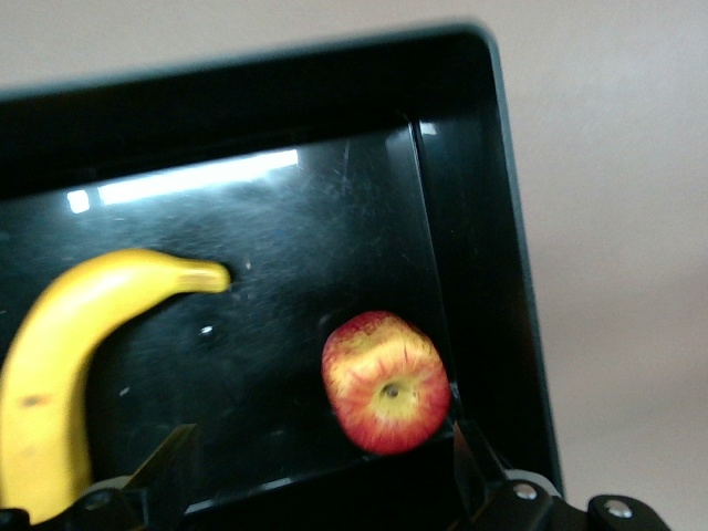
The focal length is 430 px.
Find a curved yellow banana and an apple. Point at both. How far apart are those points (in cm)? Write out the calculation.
Curved yellow banana: pixel (45, 467), depth ~ 21.9 cm
Apple: pixel (387, 386), depth ~ 21.6 cm
Offset across the image ~ 18.1 cm
Depth offset = 21.9 - 21.6 = 0.3 cm
Distance = sqrt(offset across the image**2 + depth offset**2) = sqrt(18.1**2 + 0.3**2) = 18.1 cm
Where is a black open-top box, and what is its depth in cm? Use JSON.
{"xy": [340, 172], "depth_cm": 26.1}
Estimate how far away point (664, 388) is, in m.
0.316
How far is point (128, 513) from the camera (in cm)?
9.8
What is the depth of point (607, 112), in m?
0.284
